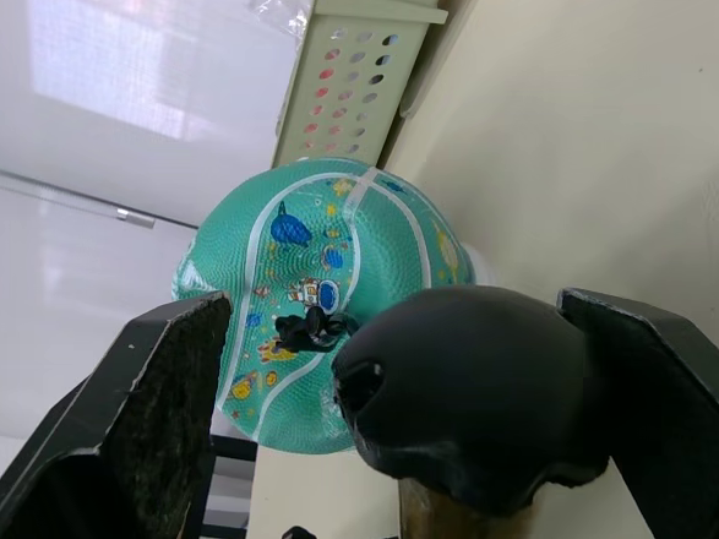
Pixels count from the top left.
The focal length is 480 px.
**i need the depth for pixel (5,65)
Roughly is fine. Answer in a sentence.**
The photo places pixel (5,65) at a depth of 840 mm.

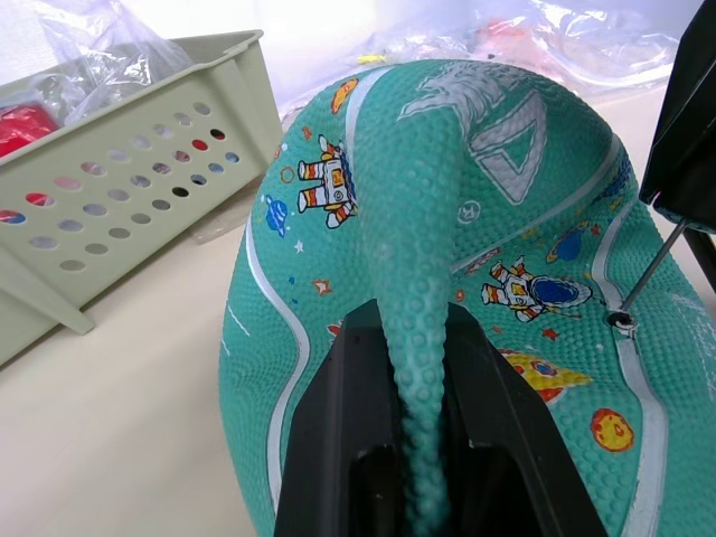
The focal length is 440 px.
**i need the depth for pixel (688,415)
Roughly is fine. Answer in a sentence.**
The photo places pixel (688,415) at a depth of 96 mm.

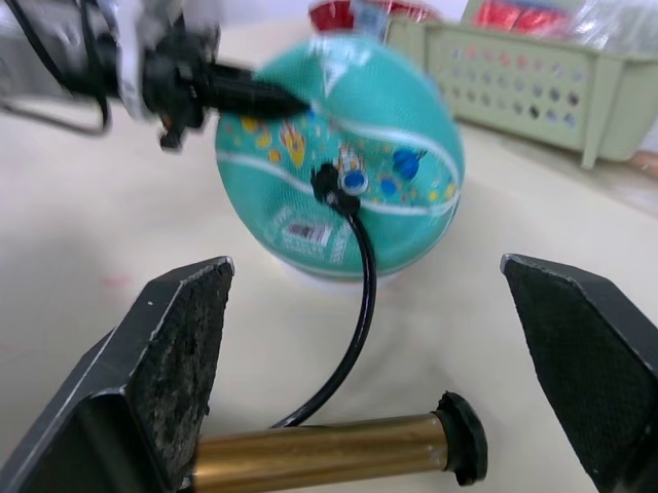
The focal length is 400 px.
**i need the depth for pixel (66,46)
Roughly is fine. Answer in a sentence.**
The photo places pixel (66,46) at a depth of 246 mm.

